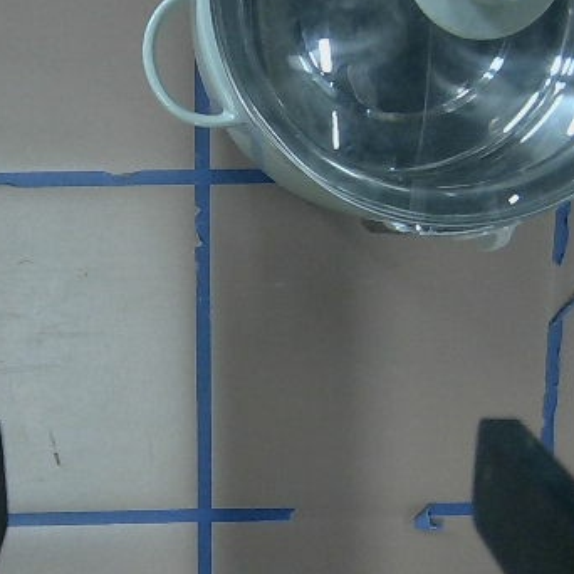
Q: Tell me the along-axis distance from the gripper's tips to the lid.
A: 20.3 cm
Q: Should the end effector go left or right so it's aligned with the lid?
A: right
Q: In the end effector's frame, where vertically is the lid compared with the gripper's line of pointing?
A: 9.4 cm up
